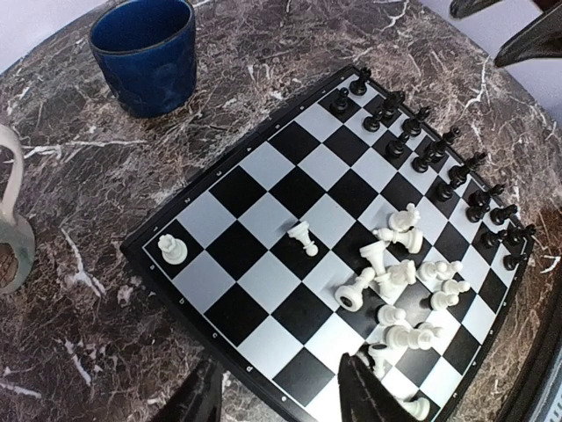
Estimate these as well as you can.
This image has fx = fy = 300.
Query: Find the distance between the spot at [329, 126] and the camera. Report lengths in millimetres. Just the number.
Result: 253
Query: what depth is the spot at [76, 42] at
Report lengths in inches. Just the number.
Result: 11.4
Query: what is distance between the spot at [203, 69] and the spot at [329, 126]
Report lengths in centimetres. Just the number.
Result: 14.5
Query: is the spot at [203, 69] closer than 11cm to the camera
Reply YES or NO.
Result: NO
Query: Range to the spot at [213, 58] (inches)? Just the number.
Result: 11.4
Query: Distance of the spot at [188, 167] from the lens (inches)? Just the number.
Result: 9.6
